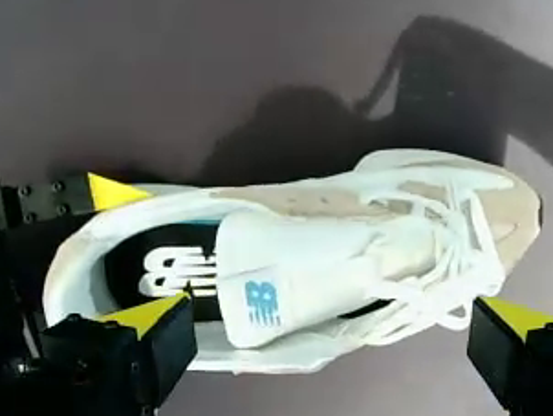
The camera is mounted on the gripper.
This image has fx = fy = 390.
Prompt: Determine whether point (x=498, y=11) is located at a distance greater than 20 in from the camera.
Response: no

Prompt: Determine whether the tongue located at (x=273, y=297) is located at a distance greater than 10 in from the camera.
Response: no

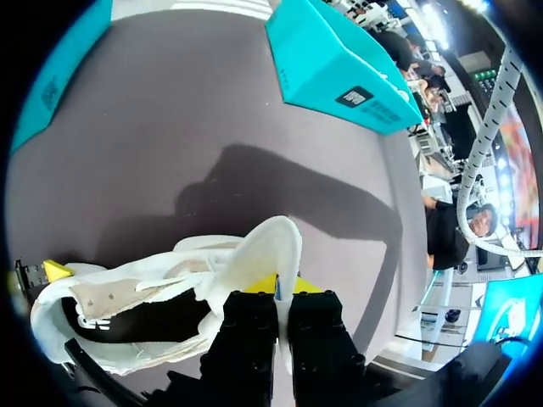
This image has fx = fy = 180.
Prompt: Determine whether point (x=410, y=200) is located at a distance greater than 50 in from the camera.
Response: no

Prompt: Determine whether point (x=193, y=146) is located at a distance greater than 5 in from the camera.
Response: yes

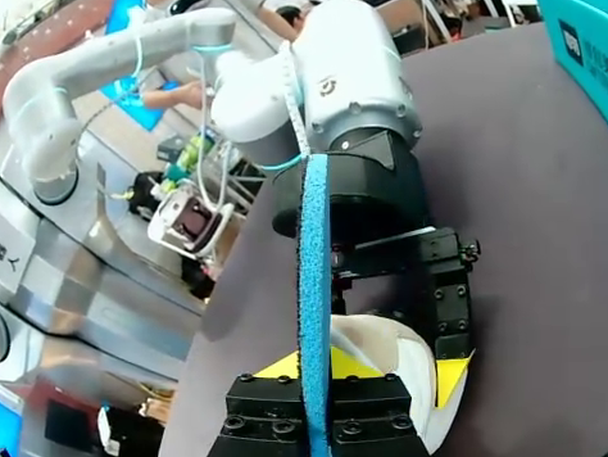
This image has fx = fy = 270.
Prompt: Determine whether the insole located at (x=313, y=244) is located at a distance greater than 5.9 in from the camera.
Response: no

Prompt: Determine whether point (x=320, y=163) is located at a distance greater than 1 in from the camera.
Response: yes

